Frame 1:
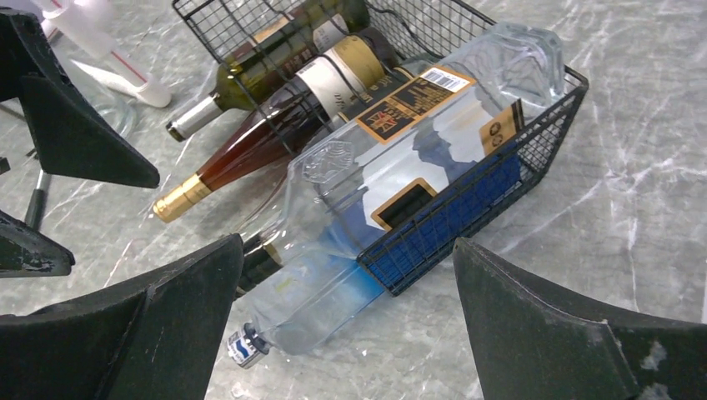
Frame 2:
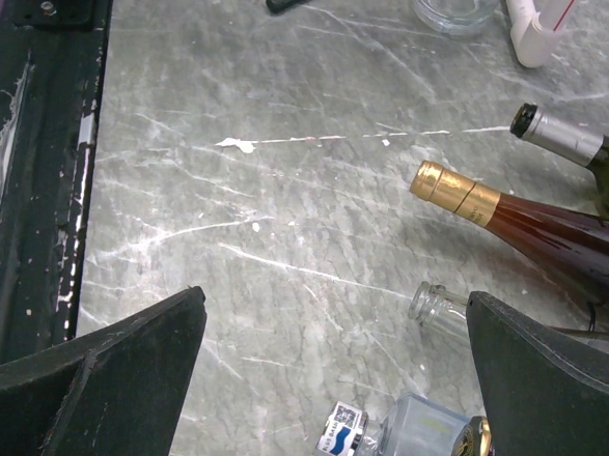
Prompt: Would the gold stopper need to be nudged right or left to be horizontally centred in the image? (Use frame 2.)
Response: left

